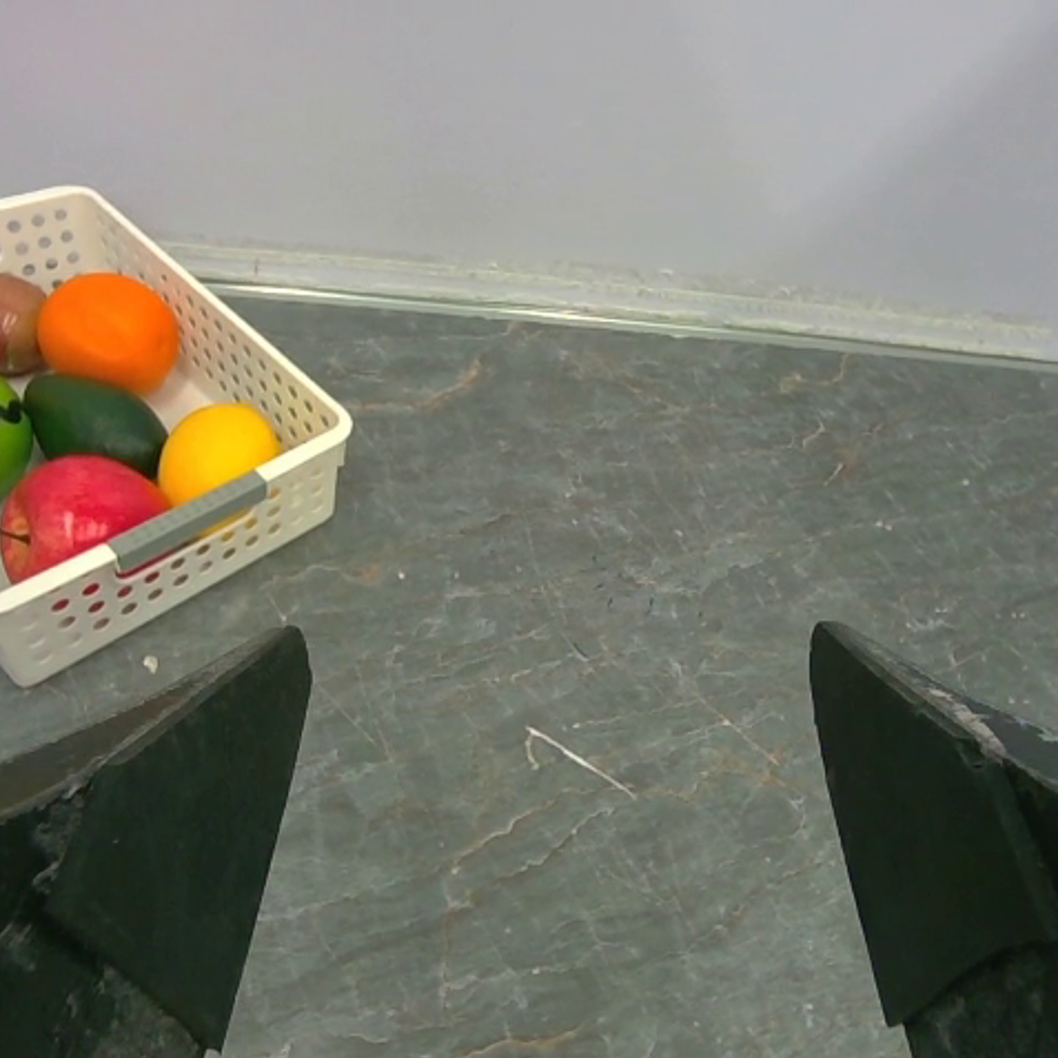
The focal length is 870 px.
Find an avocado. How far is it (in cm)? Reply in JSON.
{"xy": [78, 415], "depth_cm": 47.9}
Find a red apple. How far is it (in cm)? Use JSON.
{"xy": [78, 500], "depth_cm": 41.9}
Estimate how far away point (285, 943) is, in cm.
37.8
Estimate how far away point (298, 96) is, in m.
0.602
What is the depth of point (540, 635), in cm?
51.3
